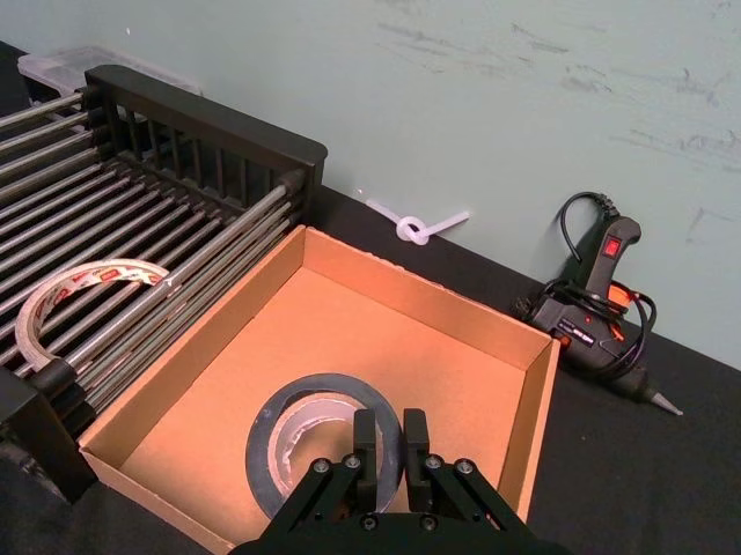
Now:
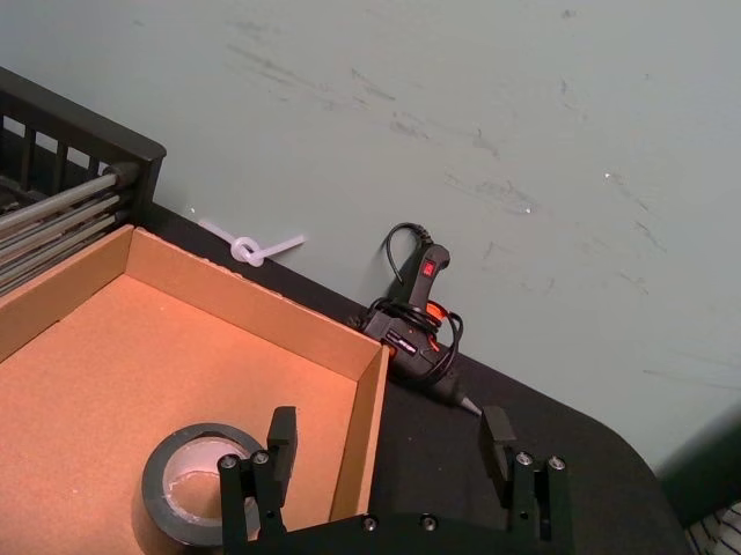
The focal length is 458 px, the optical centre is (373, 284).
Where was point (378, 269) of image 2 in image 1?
[551, 243]
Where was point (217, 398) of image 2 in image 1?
[384, 389]
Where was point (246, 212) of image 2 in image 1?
[409, 190]
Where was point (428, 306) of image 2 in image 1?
[611, 290]
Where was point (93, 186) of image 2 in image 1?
[269, 200]
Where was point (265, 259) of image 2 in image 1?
[431, 236]
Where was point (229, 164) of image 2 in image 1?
[390, 145]
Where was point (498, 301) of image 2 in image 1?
[709, 277]
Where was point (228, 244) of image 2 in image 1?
[394, 224]
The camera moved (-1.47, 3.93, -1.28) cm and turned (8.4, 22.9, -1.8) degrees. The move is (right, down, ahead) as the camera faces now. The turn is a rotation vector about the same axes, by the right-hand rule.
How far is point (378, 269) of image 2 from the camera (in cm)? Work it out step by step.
In image 1: (551, 243)
Lens distortion: small
With the camera's turn undone = (551, 243) rotated by (-8.4, -22.9, 1.8) degrees = (359, 314)
Disparity in y = 314 - 269 = 45 px
Pixels from centre = 314 - 284 = 30 px
Depth = (focal length · move down - pixels from centre · move ahead) / disparity = (458 · 3.93 - 30 · (-1.28)) / 45 = (1799.94 - (-38.4)) / 45 = 1838.34 / 45 = 40.9 cm
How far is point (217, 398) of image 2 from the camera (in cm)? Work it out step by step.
In image 1: (384, 389)
Lens distortion: small
With the camera's turn undone = (384, 389) rotated by (-8.4, -22.9, 1.8) degrees = (183, 472)
Disparity in y = 472 - 398 = 74 px
Pixels from centre = 472 - 284 = 188 px
Depth = (focal length · move down - pixels from centre · move ahead) / disparity = (458 · 3.93 - 188 · (-1.28)) / 74 = (1799.94 - (-240.64)) / 74 = 2040.58 / 74 = 27.6 cm
